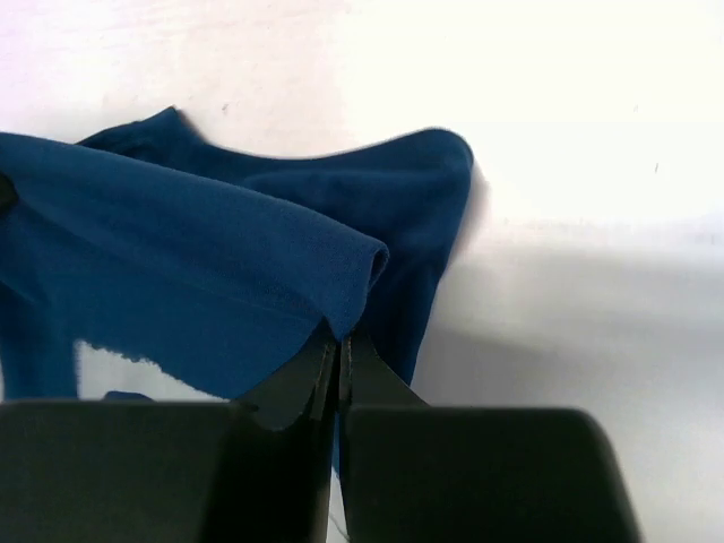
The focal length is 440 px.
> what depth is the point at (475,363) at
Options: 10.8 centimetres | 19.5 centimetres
19.5 centimetres
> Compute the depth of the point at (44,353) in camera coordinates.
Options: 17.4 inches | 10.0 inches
10.0 inches
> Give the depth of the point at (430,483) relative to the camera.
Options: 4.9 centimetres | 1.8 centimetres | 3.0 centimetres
3.0 centimetres
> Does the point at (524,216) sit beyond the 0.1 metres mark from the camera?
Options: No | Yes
Yes
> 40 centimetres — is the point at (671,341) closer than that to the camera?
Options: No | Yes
Yes
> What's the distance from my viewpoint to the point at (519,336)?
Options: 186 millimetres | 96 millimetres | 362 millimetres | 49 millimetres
186 millimetres
